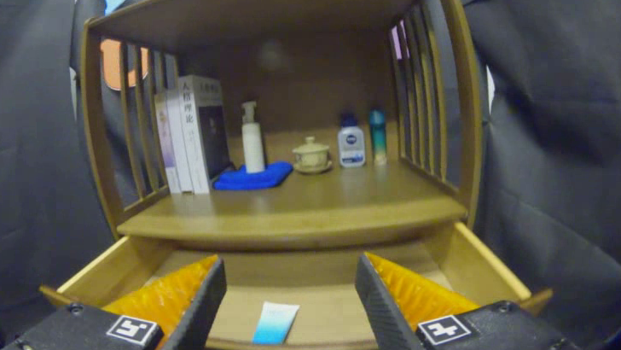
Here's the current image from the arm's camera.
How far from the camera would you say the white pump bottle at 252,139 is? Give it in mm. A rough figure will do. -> 604 mm
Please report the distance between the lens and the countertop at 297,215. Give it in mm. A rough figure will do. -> 397 mm
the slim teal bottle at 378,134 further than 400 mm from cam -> yes
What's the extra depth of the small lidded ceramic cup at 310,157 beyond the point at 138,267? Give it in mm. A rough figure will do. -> 225 mm
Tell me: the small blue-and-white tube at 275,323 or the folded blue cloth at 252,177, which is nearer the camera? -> the small blue-and-white tube
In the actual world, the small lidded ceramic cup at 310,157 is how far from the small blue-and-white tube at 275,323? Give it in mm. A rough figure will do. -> 395 mm
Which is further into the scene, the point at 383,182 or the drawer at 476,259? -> the point at 383,182
